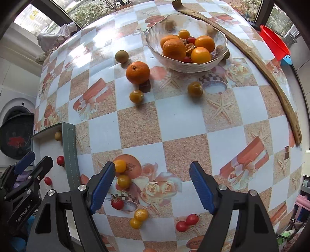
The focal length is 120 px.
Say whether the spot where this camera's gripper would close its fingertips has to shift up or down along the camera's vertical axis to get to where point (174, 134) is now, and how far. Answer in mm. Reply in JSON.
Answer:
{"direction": "up", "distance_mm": 33}

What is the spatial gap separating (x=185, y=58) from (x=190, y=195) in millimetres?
206

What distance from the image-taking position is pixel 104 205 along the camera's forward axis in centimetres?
18.5

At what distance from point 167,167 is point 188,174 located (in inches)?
1.26

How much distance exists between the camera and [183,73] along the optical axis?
172mm

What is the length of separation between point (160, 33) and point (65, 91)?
0.856 feet

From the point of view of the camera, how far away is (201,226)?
142 mm

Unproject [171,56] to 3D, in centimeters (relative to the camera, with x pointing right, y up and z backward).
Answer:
(2.5, 9.8, -13.0)

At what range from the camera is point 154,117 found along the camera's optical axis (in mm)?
177

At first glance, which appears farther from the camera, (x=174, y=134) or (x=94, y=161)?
(x=94, y=161)

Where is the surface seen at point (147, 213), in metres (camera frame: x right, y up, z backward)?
(-0.008, -0.128, -0.157)

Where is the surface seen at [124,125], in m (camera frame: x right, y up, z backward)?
(-0.045, 0.012, -0.187)

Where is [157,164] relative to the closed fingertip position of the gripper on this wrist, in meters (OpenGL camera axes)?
(0.007, -0.011, -0.041)

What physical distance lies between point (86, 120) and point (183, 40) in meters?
0.239

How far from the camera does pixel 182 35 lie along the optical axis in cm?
15.9

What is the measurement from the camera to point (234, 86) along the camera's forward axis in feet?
0.498

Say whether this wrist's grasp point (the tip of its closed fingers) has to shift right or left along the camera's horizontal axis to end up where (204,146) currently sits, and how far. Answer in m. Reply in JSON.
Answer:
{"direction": "right", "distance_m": 0.074}

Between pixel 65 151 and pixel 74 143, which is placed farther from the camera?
pixel 74 143

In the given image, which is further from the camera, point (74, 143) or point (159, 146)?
point (74, 143)

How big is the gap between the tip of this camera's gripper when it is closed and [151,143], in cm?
5.0

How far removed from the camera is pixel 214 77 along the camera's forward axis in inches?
6.33

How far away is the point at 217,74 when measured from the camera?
16.0 centimetres

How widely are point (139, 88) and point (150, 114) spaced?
0.048 metres

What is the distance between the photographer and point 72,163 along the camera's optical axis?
18.8 centimetres

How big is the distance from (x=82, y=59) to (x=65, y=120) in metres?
0.166
